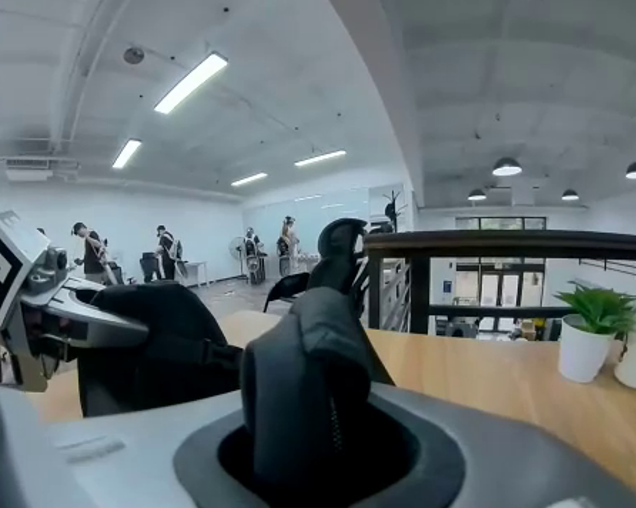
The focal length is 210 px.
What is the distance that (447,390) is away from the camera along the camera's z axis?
0.949 feet

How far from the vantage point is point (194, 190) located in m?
5.694

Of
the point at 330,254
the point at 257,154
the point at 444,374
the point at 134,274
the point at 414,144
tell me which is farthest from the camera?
the point at 257,154

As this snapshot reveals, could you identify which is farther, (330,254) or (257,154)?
(257,154)

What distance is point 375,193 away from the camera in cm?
512.9

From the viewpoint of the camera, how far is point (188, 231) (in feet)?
18.281

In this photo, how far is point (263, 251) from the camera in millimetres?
5887

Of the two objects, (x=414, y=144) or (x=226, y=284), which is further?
(x=226, y=284)

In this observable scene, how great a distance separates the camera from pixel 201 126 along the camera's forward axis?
3.911m

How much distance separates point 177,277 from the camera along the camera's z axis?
4.495 metres

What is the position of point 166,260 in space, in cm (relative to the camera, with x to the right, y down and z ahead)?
(-325.4, 9.1, 408.8)

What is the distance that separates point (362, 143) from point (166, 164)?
5124mm

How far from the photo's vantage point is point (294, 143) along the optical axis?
16.986ft

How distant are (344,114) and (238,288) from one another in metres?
4.669

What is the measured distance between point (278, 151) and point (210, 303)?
13.551 ft

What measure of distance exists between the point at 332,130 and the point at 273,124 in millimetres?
1353

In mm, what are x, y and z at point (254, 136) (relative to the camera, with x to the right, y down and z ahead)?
(-1482, -2771, 4675)

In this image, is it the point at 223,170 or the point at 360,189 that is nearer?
the point at 360,189

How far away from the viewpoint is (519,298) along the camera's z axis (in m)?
6.428

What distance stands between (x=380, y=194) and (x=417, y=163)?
1.980 m

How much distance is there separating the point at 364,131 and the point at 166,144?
15.170ft

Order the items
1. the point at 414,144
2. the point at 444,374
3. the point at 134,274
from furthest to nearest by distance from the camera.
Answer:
the point at 134,274, the point at 414,144, the point at 444,374

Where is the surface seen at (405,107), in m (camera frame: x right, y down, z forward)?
(0.783, -1.344, 1.695)
